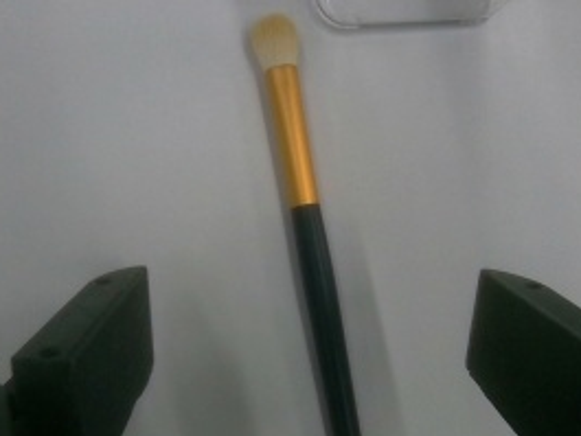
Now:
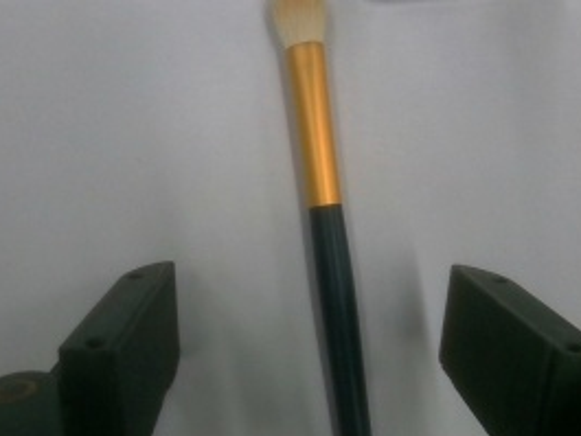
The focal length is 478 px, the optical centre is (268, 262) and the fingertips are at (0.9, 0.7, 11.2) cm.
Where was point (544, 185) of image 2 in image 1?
[483, 186]
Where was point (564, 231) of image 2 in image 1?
[503, 225]
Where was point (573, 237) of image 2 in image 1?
[510, 231]
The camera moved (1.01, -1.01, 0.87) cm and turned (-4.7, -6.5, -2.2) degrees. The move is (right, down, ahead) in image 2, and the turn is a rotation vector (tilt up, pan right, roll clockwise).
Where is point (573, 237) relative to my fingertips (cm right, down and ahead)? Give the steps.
Same point in image 1: (510, 231)
Lens distortion: small
Corrected for the turn = (510, 231) rotated by (4.7, 6.5, 2.2) degrees = (587, 199)
Shift in y = 199 - 237 = -38 px
Pixels from centre = 199 - 262 = -63 px
Depth = (focal length * move down - pixels from centre * move ahead) / shift = (478 * (-1.01) - (-63) * 0.87) / (-38) = (-482.78 - (-54.81)) / (-38) = -427.97 / (-38) = 11.3 cm
Right of the camera = (x - centre x) * depth / focal length = (573 - 268) * 11.3 / 478 = 7.2 cm
Down from the camera = (y - centre y) * depth / focal length = (237 - 262) * 11.3 / 478 = -0.6 cm
From the fingertips = (right, down, depth) - fingertips = (7.2, -0.6, 11.3) - (0.9, 0.7, 11.2) = (6.3, -1.3, 0.1) cm
Between the fingers? no
